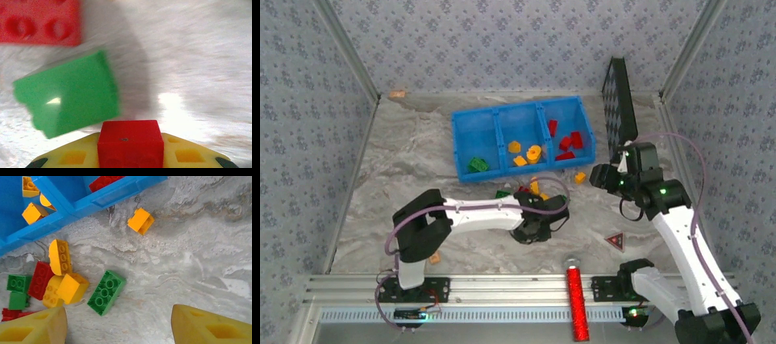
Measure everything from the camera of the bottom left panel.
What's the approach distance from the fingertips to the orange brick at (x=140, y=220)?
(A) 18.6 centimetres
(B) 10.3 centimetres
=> A
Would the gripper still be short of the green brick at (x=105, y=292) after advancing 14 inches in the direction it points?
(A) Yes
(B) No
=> B
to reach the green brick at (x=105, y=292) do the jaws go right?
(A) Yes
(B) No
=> B
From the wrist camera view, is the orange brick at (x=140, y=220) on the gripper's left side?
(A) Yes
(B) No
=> B
